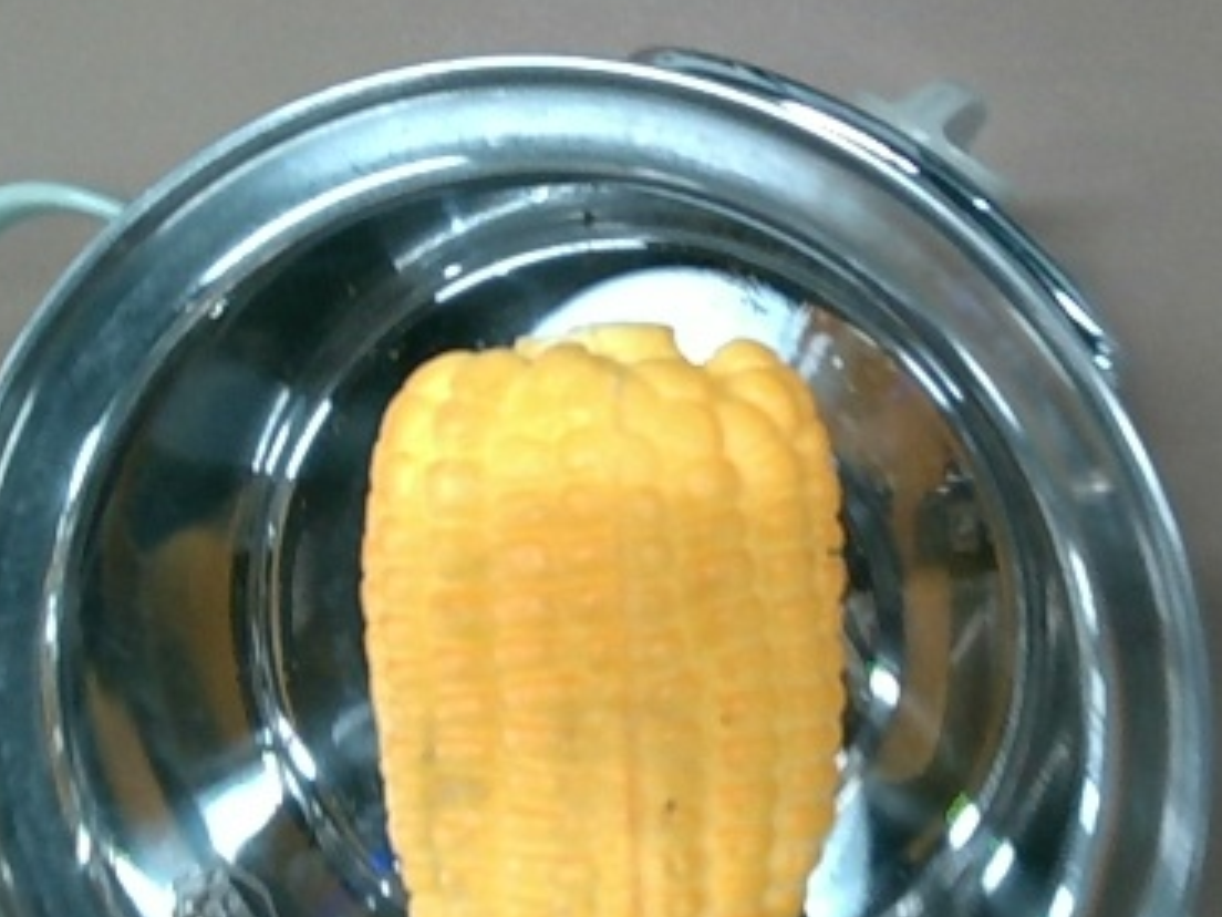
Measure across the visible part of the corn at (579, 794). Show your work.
Physical size ≈ 4.3 cm
Edge pixels: (386, 794), (831, 794)
Size in the image = 831 − 386 = 445 px
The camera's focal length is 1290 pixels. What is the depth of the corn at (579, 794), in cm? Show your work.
Distance from the camera = focal length × physical size ÷ size in the image = 1290 × 4.3 ÷ 445 = 12.5 cm
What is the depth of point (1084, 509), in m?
0.21
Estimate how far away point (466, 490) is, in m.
0.12
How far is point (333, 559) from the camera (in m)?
0.31
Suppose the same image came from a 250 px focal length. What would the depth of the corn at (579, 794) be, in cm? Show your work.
Distance from the camera = focal length × physical size ÷ size in the image = 250 × 4.3 ÷ 445 = 2.4 cm
